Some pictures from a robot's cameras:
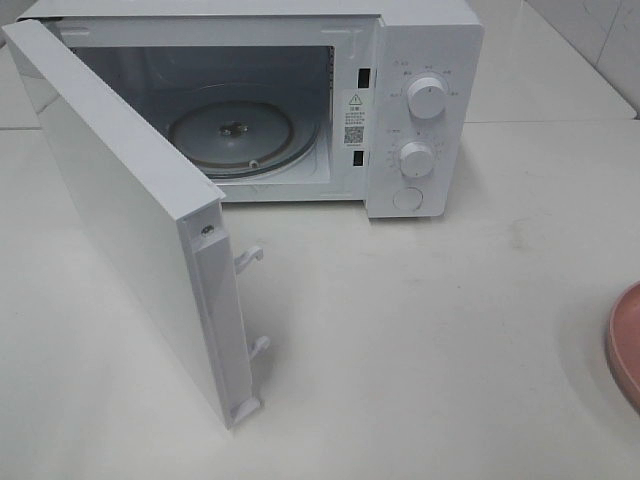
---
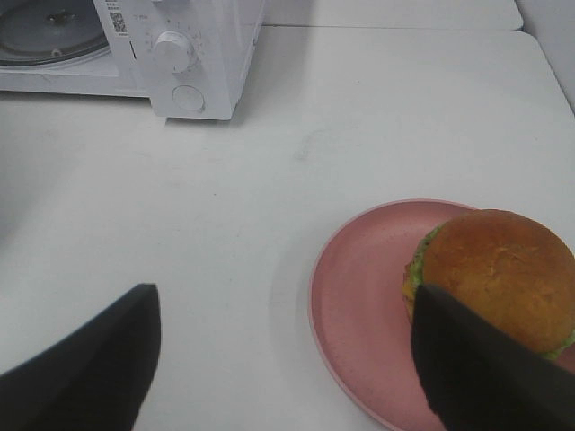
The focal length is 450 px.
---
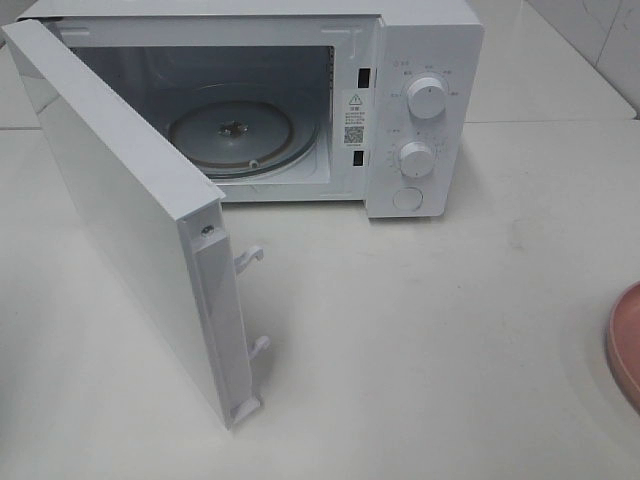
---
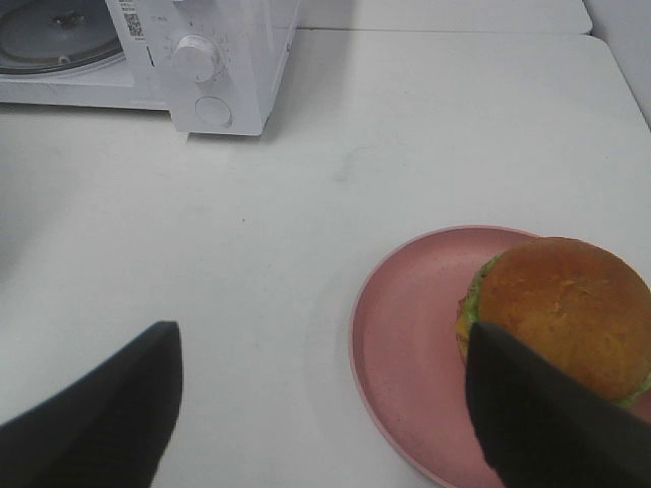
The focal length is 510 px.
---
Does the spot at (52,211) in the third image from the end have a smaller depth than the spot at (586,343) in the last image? no
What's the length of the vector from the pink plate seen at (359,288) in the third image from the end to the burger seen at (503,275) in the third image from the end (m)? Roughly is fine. ~0.13 metres
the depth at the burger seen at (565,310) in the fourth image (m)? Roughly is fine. ~0.27 metres
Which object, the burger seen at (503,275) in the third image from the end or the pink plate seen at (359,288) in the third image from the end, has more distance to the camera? the pink plate
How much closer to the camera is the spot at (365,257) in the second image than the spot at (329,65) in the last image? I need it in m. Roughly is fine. 0.24 metres
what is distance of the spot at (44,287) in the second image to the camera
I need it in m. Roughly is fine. ~0.40 metres
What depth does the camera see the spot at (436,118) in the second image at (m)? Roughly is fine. ~0.53 metres
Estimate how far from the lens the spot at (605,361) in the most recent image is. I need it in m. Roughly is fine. ~0.26 metres
